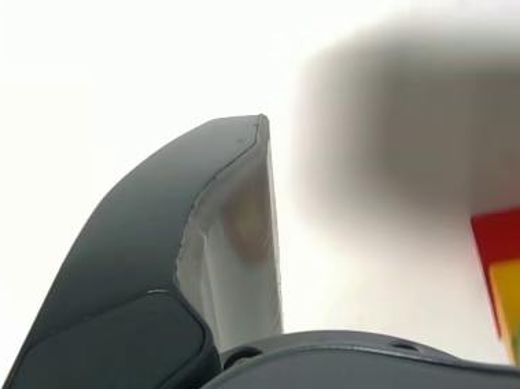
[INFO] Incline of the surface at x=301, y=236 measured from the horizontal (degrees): 0
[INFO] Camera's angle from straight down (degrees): 32
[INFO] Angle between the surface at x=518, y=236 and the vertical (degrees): 8
